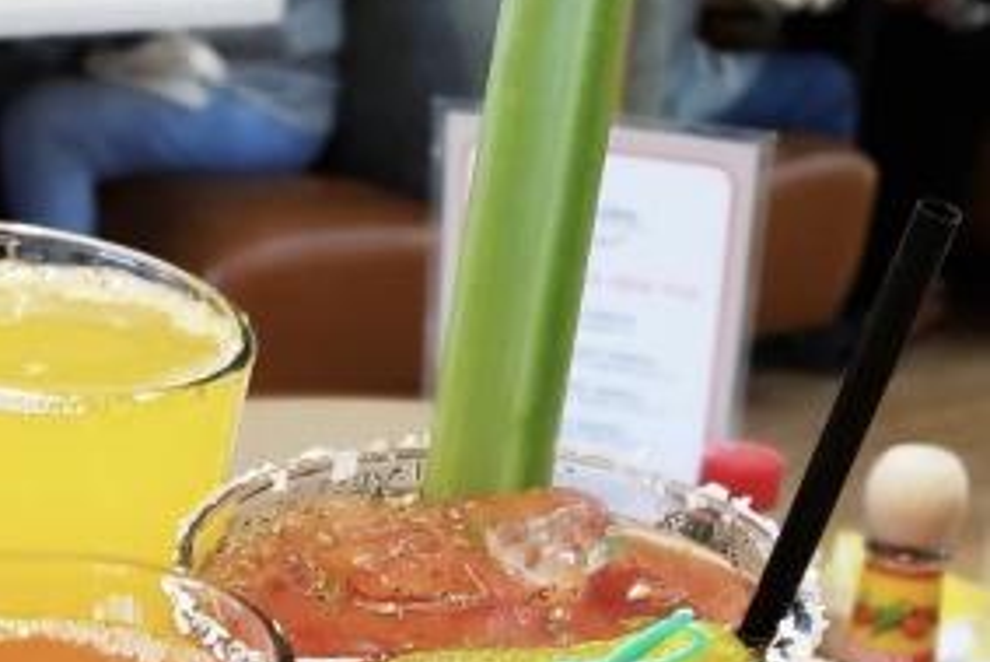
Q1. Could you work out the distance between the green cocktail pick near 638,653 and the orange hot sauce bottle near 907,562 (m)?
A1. roughly 0.365 m

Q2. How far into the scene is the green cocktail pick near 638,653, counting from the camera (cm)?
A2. roughly 43.1 cm

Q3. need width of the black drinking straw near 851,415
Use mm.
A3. roughly 6 mm

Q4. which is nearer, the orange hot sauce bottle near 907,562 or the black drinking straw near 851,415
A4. the black drinking straw

